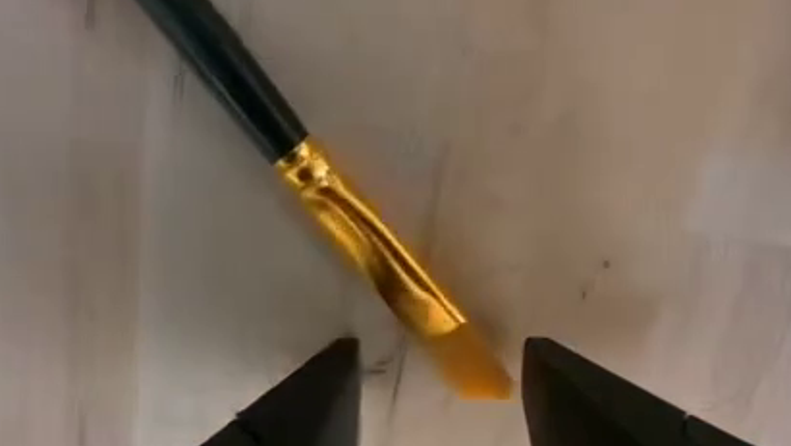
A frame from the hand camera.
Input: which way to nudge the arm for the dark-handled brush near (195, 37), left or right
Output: Going by the photo, left.
